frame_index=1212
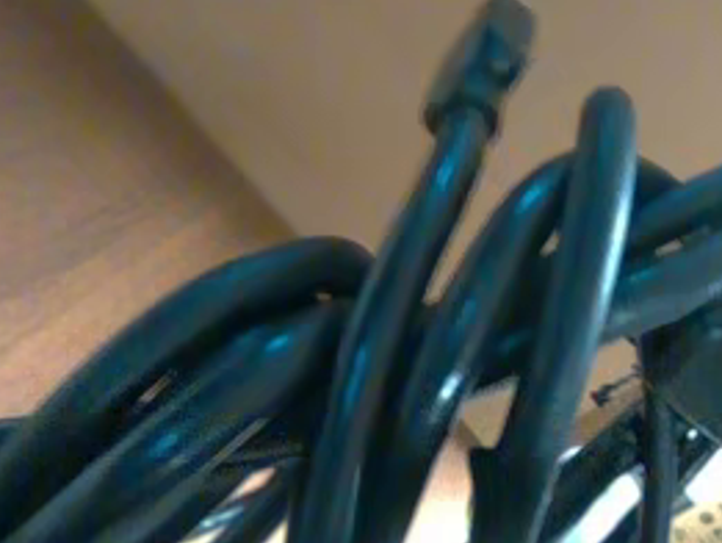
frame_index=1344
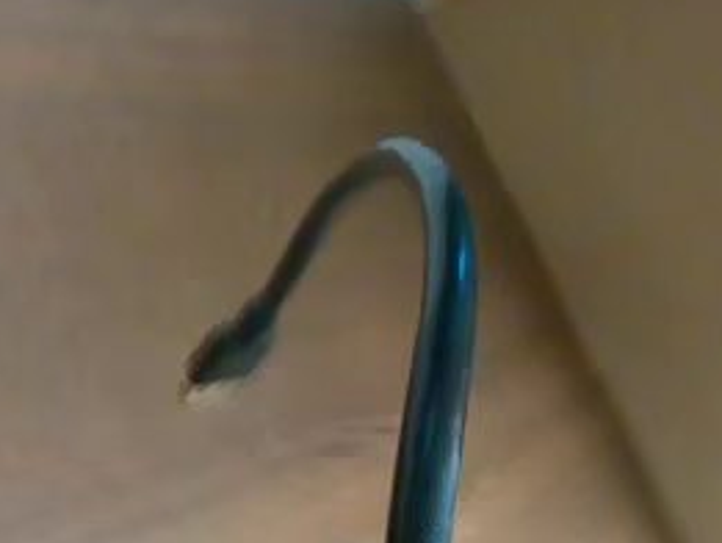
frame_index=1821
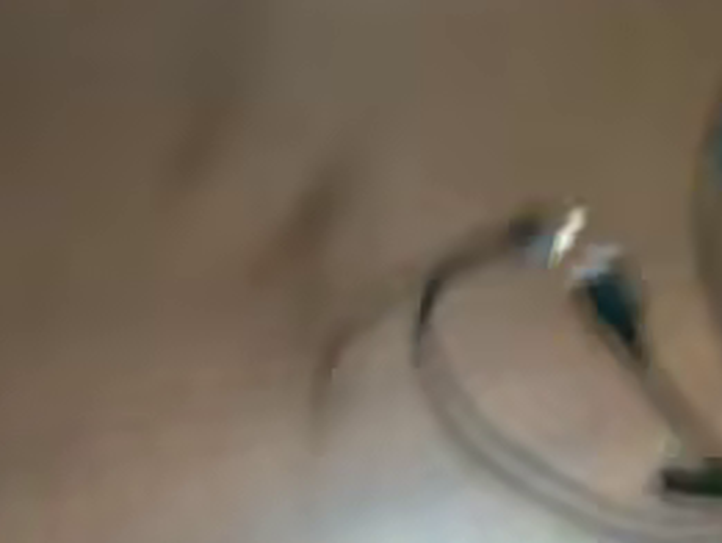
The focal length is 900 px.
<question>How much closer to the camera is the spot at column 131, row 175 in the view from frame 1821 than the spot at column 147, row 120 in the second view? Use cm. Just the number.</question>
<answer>27.9</answer>
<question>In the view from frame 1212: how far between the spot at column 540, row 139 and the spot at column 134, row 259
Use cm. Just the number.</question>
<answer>36.2</answer>
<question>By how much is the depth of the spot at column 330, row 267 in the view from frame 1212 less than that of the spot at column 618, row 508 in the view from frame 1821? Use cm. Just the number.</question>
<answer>34.6</answer>
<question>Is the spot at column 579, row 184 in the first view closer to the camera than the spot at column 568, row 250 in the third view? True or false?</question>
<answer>True.</answer>
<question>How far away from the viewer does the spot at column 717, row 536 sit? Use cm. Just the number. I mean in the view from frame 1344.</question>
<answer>88.7</answer>
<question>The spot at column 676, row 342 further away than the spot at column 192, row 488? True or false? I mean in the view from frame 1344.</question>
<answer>True.</answer>
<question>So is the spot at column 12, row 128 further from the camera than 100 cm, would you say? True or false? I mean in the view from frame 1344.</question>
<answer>False.</answer>
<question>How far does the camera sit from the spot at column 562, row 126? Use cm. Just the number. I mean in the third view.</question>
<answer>46.1</answer>
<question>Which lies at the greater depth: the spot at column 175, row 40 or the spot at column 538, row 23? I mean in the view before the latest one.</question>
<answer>spot at column 538, row 23</answer>
